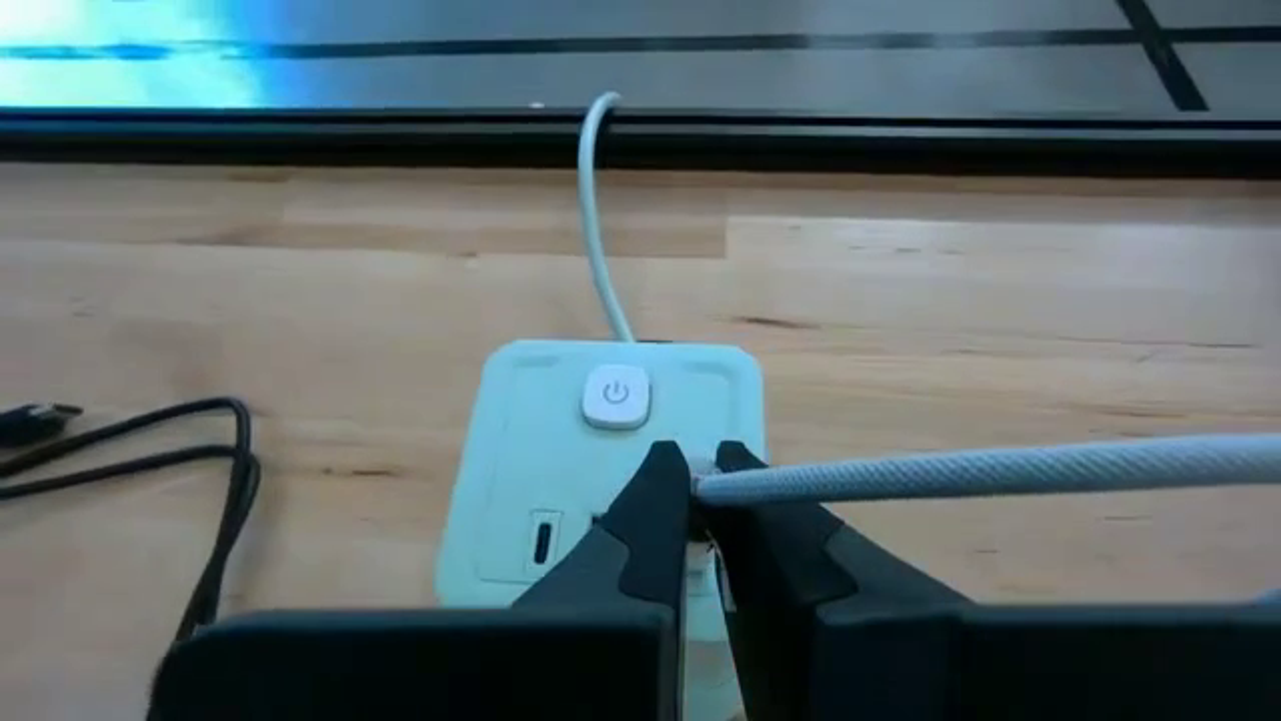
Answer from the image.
Roughly where is the power button relative to the camera, in inches? Use x right, y down, z forward for the axes and give x, y, z.
(-0.2, 0.3, 5.7)
Using the camera axes x right, y down, z forward, what are the x, y, z coordinates of the small port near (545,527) in inches?
(-0.8, 1.3, 5.2)
